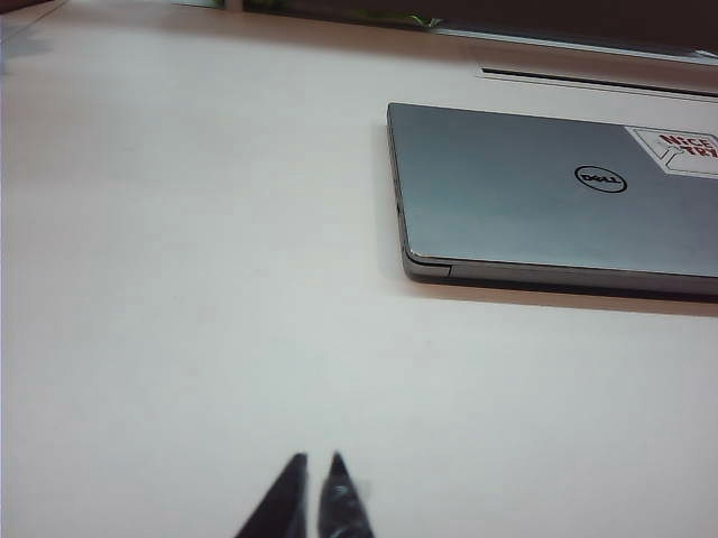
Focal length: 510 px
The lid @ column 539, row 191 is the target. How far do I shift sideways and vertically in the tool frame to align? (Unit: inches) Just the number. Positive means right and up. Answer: +5.2, -2.0
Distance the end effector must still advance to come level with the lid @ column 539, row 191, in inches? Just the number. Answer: 11.6
